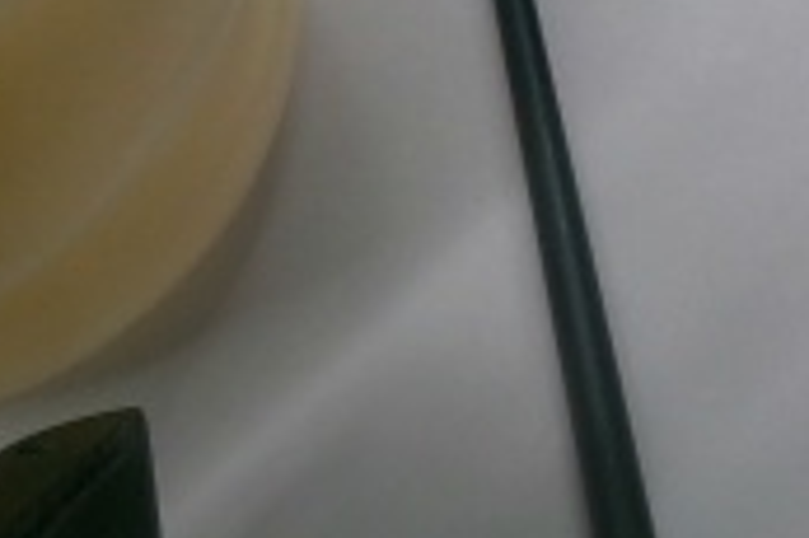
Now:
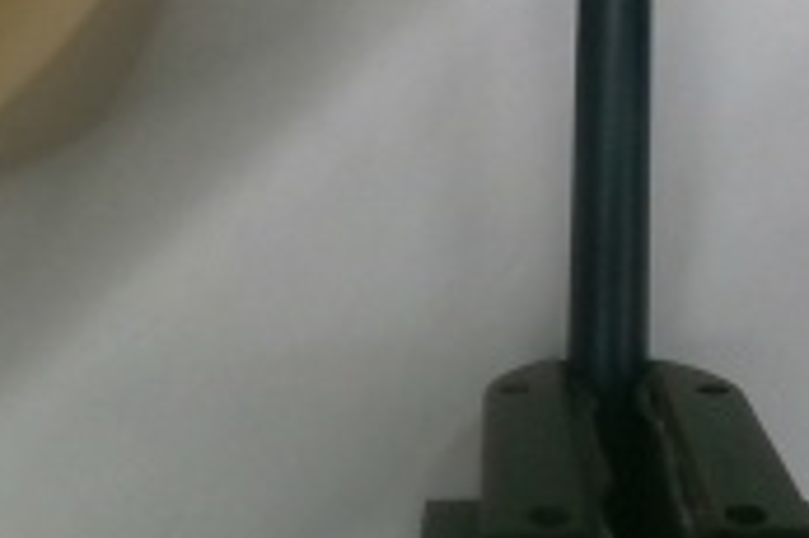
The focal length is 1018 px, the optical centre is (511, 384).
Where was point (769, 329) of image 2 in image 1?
[776, 474]
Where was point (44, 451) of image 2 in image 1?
out of view
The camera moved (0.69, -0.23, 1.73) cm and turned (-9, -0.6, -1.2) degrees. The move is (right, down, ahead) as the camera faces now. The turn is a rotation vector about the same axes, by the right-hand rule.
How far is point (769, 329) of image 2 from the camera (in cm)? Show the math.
Match in image 1: (776, 474)
Lens distortion: small
Corrected for the turn = (776, 474) rotated by (9, 0.6, 1.2) degrees = (787, 319)
Disparity in x = 787 - 769 = 18 px
Pixels from centre = 787 - 511 = 276 px
Depth = (focal length * move right - pixels from centre * move ahead) / disparity = (1018 * 0.69 - 276 * 1.73) / 18 = (702.42 - 477.48) / 18 = 224.94 / 18 = 12.5 cm
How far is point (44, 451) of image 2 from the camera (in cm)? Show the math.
Match in image 1: out of view, so can't triangulate
Estimated depth: about 10.9 cm
